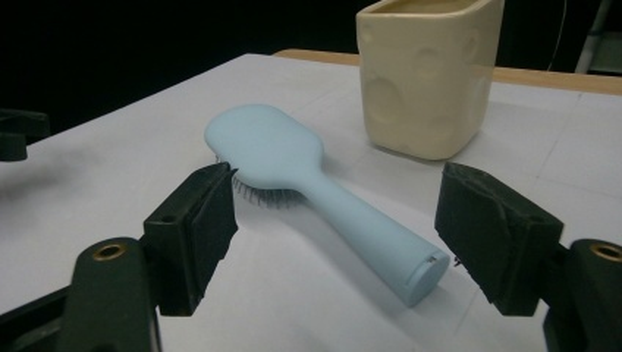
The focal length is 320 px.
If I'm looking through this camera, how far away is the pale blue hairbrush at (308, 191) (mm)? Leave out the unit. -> 202
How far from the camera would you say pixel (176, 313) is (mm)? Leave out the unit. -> 73
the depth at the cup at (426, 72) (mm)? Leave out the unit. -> 201
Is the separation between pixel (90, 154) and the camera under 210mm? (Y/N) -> N
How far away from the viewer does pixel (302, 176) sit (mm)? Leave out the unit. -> 207
